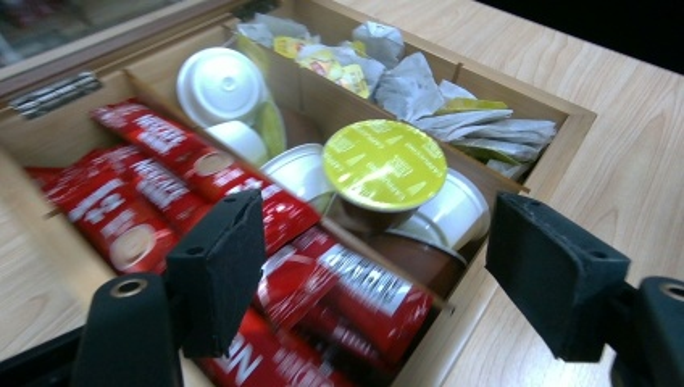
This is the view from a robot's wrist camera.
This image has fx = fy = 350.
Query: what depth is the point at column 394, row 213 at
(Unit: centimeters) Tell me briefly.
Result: That's 13.6 cm.
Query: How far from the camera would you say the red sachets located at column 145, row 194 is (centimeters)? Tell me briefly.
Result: Around 15.0 cm.
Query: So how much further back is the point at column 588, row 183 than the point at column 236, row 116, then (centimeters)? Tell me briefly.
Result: Around 5.3 cm, I think.
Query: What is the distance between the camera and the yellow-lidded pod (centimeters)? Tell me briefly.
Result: 14.7 cm or so.
